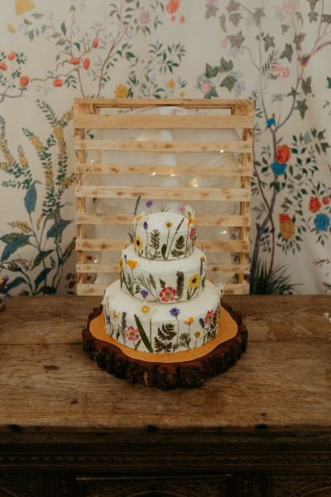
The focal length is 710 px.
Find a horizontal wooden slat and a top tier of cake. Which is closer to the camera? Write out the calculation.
Horizontal wooden slat: at (162, 122), depth ≈ 191.4 cm
Top tier of cake: at (164, 235), depth ≈ 156.0 cm
Compare the depths: 156.0 < 191.4
Closer: top tier of cake
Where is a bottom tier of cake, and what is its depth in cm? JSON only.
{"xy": [161, 320], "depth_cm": 156.0}
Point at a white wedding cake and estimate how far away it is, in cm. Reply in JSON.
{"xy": [162, 287], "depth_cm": 156.7}
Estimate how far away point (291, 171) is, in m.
2.14
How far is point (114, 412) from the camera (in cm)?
146.9
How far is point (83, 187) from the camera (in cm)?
193.0
